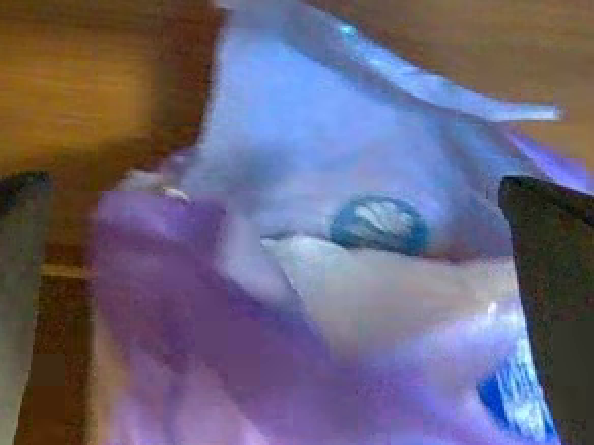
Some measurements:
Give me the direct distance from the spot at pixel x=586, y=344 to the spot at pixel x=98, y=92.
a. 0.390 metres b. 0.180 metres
b.
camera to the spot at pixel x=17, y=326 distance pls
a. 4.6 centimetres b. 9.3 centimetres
b.
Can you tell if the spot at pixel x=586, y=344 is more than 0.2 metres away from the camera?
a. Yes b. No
b.
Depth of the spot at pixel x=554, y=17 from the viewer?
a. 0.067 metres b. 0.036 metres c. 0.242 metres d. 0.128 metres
c.
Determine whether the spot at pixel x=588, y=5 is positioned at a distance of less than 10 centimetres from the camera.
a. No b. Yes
a.
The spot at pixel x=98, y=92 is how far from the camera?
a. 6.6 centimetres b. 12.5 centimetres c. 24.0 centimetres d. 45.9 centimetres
c.
